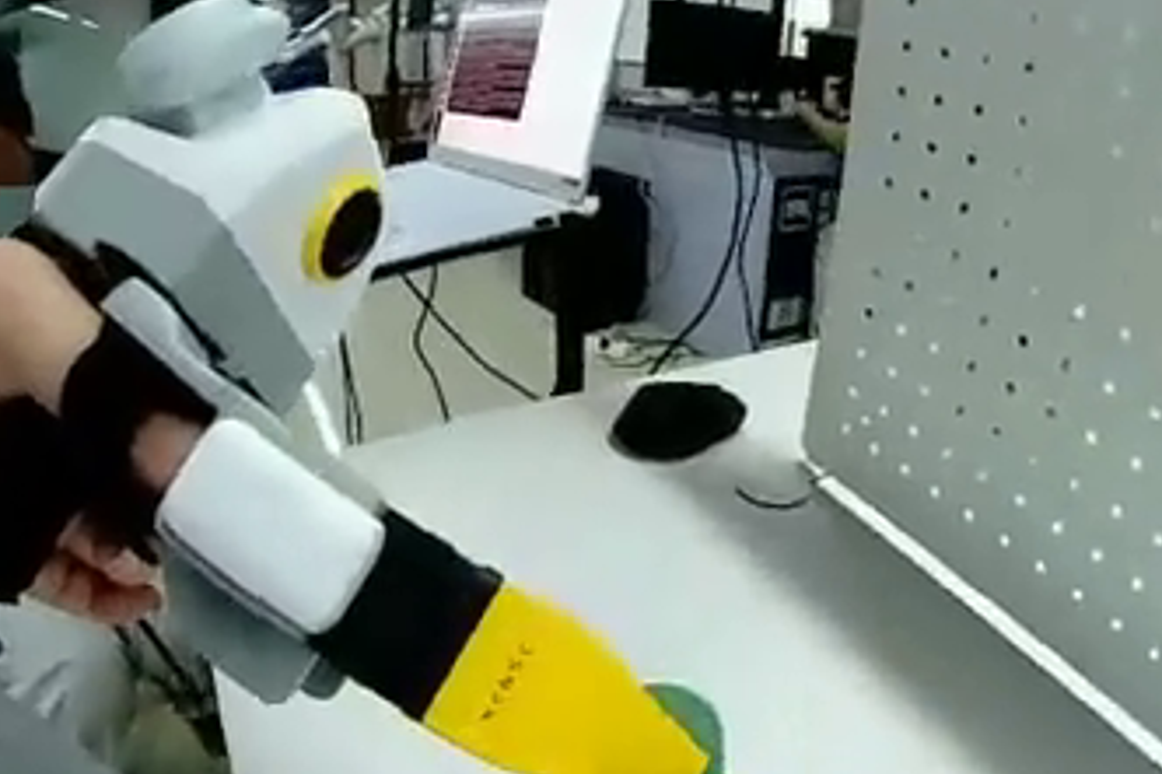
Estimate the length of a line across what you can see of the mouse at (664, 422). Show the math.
Actual size ≈ 9.4 cm
Opposite edges: (614, 422), (743, 422)
Apparent size = 743 - 614 = 129 px
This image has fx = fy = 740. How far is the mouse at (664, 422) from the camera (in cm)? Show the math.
Depth = focal length × actual size / apparent size = 740 × 9.4 / 129 = 53.9 cm
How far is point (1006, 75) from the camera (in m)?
0.287
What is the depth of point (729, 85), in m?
2.778
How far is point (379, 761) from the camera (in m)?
0.282
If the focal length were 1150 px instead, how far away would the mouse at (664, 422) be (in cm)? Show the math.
Depth = focal length × actual size / apparent size = 1150 × 9.4 / 129 = 83.8 cm
